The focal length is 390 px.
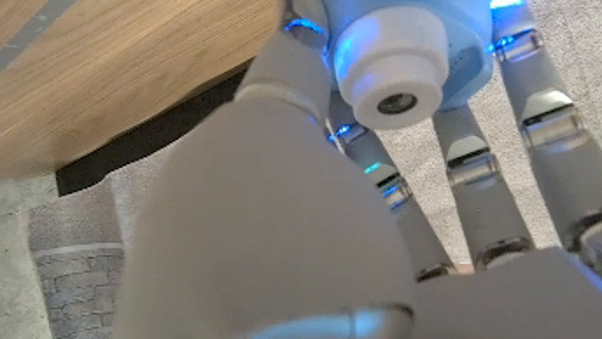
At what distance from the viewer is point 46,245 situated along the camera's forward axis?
2.351 ft

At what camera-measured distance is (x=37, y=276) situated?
71.0 cm

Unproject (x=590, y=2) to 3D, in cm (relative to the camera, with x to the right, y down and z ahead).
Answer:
(25.3, -13.4, 32.0)

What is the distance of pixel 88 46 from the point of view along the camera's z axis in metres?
0.45

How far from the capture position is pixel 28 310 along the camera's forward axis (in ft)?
2.66

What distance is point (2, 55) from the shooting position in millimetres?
435

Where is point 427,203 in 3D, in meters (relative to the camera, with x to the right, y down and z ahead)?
(0.135, 0.034, 0.399)

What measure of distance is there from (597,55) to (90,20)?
1.564 ft

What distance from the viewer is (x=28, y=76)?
1.582ft

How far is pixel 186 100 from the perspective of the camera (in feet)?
2.14

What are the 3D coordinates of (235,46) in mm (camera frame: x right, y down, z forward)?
(-84, -149, 525)

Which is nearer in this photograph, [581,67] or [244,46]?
[581,67]

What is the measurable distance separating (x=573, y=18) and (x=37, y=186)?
987 millimetres

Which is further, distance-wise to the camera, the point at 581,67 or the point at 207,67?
the point at 207,67

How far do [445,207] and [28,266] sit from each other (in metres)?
0.84

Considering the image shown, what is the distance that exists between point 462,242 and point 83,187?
2.392 feet

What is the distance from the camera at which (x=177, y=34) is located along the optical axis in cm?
46.7

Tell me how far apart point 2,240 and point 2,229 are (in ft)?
0.06

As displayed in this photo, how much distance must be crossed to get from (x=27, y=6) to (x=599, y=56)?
0.51 metres

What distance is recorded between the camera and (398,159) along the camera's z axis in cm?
41.6
